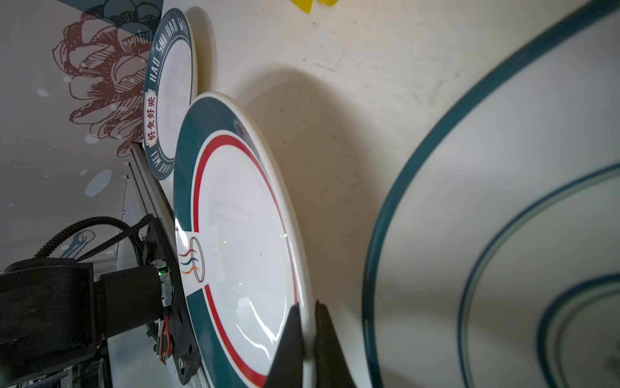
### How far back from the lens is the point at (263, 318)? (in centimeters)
~14.5cm.

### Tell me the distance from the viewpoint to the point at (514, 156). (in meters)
~0.063m.

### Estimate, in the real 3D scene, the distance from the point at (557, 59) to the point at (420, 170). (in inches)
~1.6in.

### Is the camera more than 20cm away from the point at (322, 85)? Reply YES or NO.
NO.

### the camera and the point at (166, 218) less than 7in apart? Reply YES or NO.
NO.

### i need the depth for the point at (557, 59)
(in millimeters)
~56mm.

